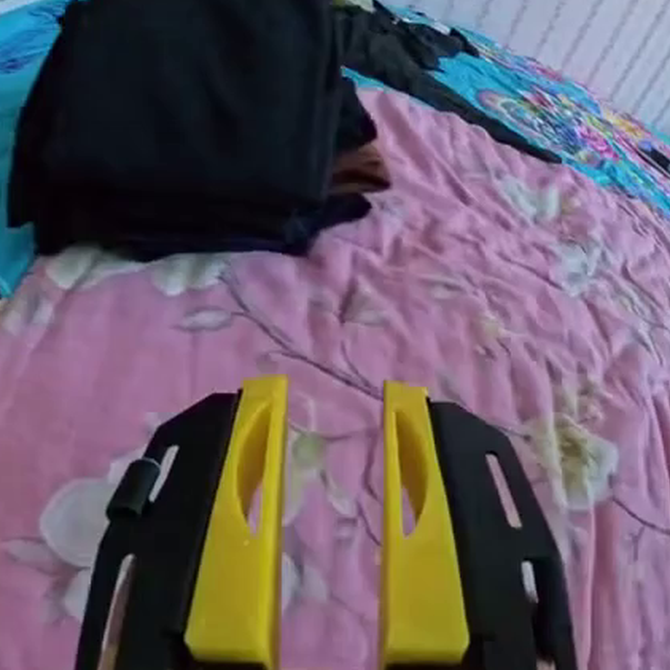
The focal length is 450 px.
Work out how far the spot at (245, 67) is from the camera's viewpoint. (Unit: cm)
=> 43.2 centimeters.
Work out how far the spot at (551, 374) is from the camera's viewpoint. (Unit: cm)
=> 48.5 centimeters.
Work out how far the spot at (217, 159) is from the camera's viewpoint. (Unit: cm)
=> 41.1 centimeters.
